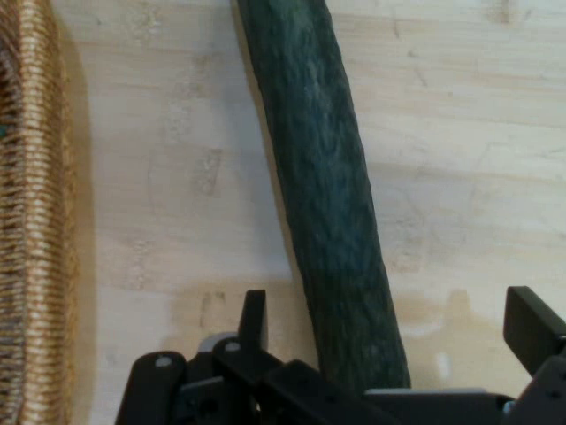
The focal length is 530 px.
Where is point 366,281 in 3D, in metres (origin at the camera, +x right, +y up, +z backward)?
(0.030, -0.025, -0.196)

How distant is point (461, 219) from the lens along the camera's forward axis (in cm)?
22.8

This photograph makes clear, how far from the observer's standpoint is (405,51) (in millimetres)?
244

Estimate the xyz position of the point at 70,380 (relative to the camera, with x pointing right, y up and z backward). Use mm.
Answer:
(-88, -70, -224)

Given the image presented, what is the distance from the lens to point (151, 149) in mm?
247

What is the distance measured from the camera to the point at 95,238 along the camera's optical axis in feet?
0.793

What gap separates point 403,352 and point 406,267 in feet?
0.133

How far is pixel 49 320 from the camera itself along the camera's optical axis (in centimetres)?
21.3

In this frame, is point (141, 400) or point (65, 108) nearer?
point (141, 400)

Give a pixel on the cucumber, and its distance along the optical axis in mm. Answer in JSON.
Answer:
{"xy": [318, 176], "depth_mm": 199}

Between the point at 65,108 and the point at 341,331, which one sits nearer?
the point at 341,331

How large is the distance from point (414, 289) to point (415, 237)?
0.022m

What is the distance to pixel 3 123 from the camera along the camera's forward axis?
0.779 feet

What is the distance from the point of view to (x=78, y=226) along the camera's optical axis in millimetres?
243

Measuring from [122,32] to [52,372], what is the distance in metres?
0.157

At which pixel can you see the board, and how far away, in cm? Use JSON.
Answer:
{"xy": [460, 134], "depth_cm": 23.5}

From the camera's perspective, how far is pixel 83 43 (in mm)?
260

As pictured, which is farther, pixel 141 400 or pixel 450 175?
pixel 450 175

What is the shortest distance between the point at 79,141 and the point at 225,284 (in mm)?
97
